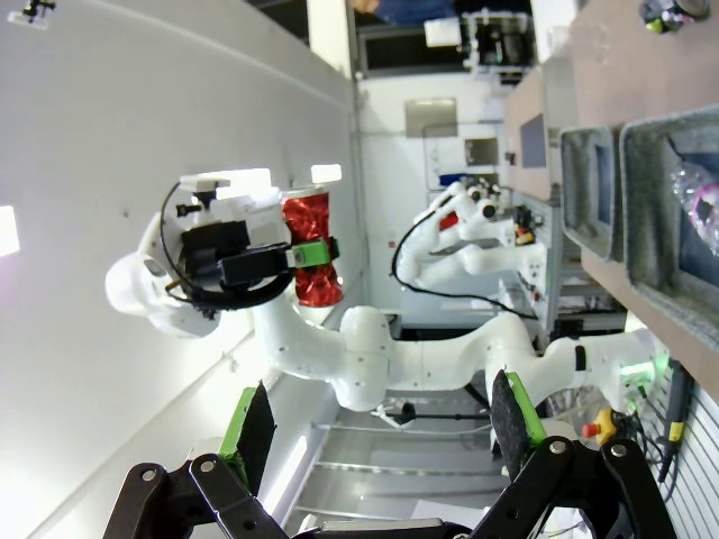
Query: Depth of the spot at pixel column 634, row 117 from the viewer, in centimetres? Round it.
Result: 54 cm.
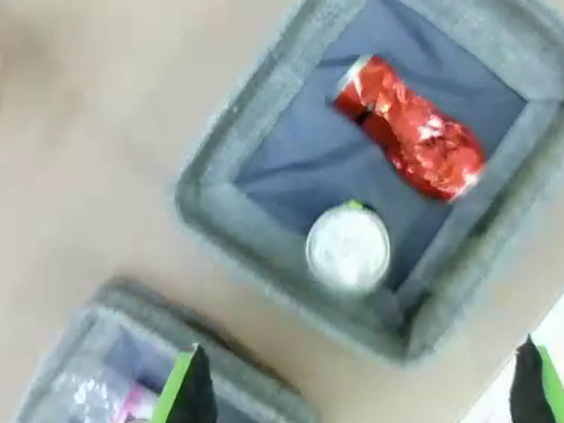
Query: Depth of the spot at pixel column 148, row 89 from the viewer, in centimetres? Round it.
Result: 44 cm.
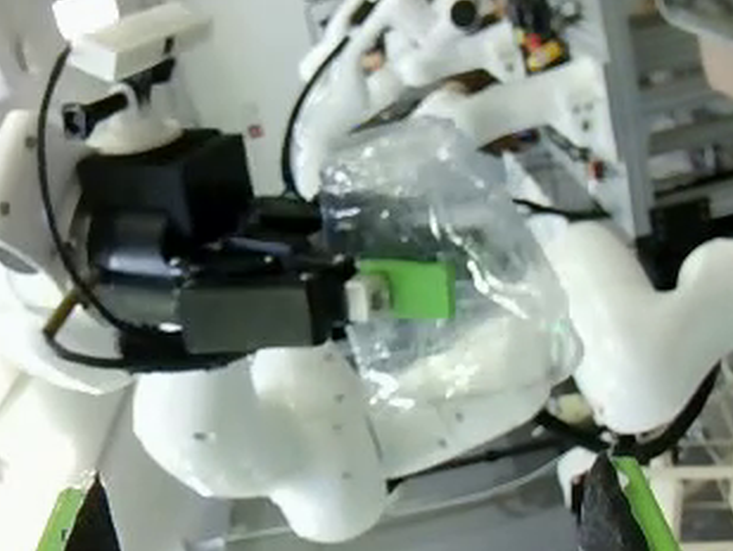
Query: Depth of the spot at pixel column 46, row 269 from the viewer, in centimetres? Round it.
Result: 38 cm.
